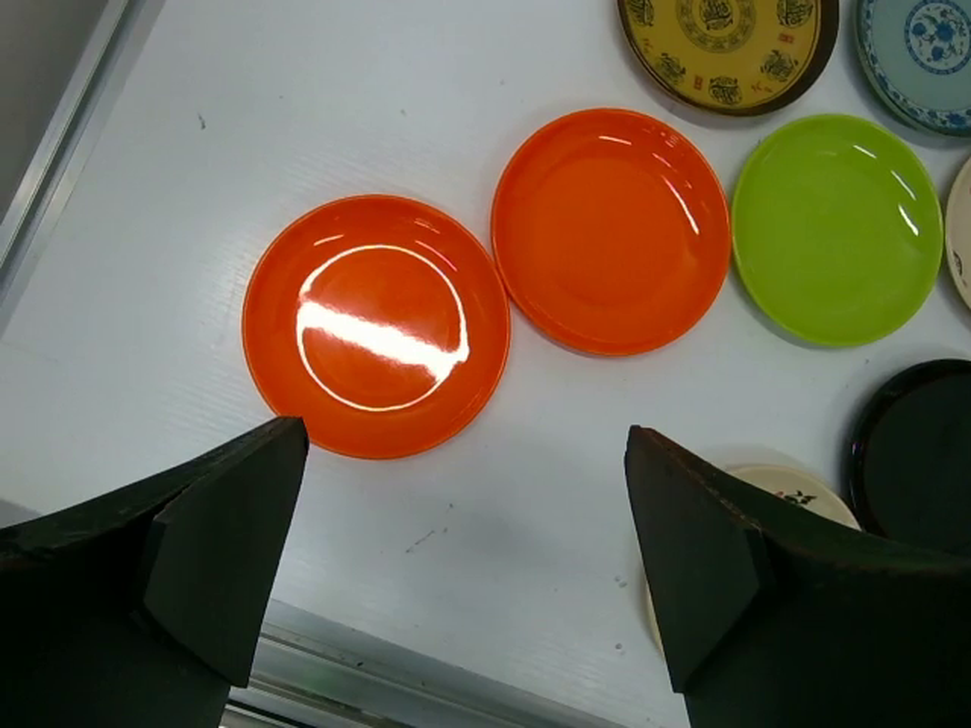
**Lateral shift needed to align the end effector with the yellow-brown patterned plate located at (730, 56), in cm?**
16.4 cm to the right

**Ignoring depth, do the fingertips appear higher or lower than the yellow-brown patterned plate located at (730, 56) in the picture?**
Lower

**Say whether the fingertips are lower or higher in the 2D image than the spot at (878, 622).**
Higher

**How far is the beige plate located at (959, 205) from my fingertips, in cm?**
Roughly 44.0 cm

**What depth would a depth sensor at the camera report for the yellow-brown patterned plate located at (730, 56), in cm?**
Roughly 38.7 cm

